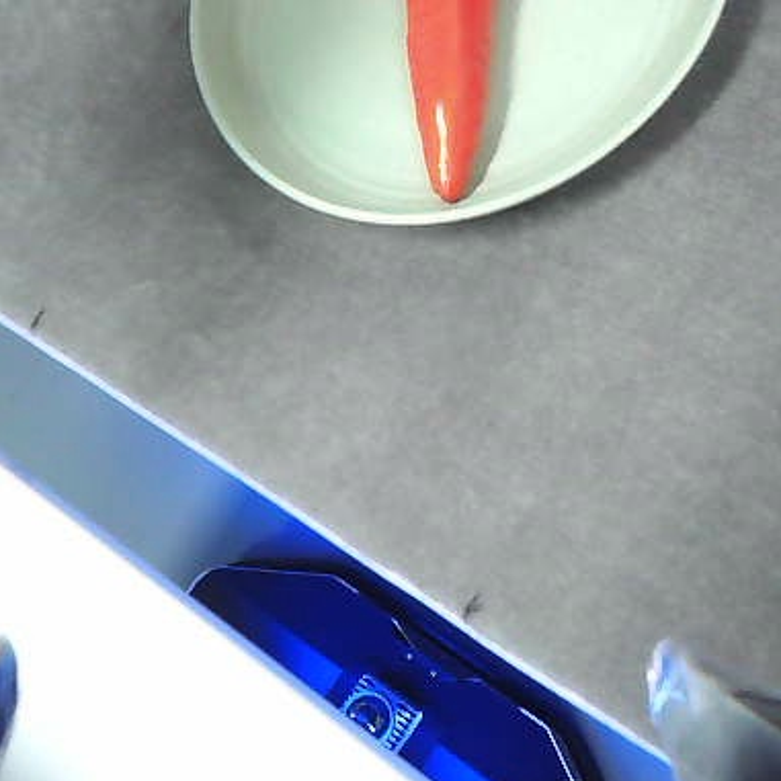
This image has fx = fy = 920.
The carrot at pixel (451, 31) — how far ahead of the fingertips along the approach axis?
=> Approximately 24.2 cm
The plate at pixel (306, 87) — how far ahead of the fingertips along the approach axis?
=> Approximately 29.0 cm
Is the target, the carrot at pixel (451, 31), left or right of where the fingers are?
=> Right
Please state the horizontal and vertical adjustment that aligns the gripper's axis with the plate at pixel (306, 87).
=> Left: 1.4 cm, up: 8.8 cm
